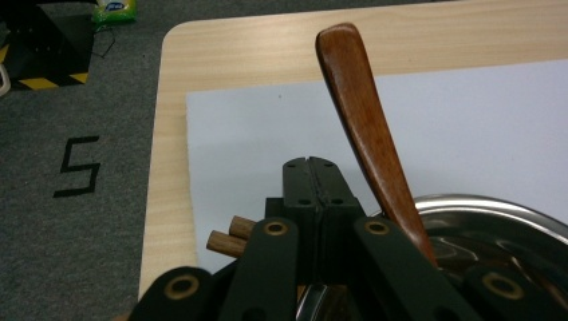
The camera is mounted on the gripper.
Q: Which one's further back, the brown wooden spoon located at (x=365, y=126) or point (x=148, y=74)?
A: point (x=148, y=74)
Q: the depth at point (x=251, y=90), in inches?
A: 7.7 inches
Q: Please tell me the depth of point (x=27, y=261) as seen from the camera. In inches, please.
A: 30.4 inches
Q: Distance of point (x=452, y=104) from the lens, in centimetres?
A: 19.1 centimetres
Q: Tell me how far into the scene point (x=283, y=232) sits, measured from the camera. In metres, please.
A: 0.070 metres
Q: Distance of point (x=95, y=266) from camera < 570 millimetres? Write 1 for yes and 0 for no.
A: 0
